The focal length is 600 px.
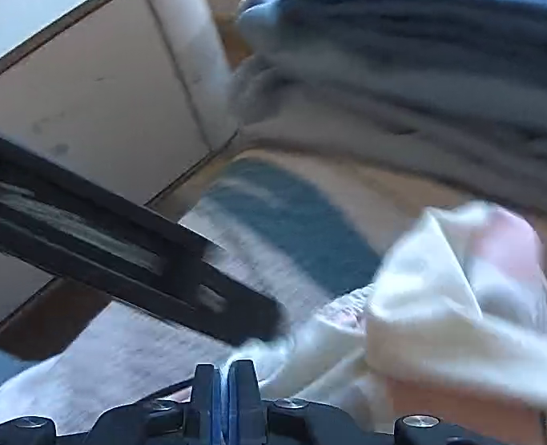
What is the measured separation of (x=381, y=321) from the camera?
5.61 inches

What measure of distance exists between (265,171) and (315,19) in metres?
0.097

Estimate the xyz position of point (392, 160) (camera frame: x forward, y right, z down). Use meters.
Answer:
(0.310, 0.063, -0.033)

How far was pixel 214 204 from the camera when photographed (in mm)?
352

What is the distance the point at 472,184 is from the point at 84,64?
404 mm

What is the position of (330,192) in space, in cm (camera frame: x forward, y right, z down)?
(31.2, 3.0, -1.5)

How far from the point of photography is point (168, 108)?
63.8cm

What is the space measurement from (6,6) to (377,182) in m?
0.489

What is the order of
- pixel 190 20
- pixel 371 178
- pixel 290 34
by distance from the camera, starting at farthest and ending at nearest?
pixel 190 20, pixel 290 34, pixel 371 178

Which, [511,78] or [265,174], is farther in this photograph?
[265,174]

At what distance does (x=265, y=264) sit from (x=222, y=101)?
1.419 ft

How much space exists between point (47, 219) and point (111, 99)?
50.0 centimetres

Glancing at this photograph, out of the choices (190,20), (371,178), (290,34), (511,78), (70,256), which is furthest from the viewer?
(190,20)

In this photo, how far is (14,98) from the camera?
1.669 feet

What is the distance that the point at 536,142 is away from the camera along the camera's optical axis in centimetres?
27.5

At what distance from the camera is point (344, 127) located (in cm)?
33.7

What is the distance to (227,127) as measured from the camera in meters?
0.712

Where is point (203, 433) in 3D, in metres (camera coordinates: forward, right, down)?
(0.096, -0.011, 0.035)

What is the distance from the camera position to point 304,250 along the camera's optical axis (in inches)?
11.42

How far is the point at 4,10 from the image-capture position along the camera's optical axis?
57.5 centimetres

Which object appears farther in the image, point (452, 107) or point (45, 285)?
point (45, 285)

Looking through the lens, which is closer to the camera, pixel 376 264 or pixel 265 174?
pixel 376 264

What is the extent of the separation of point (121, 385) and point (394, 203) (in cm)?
15.9
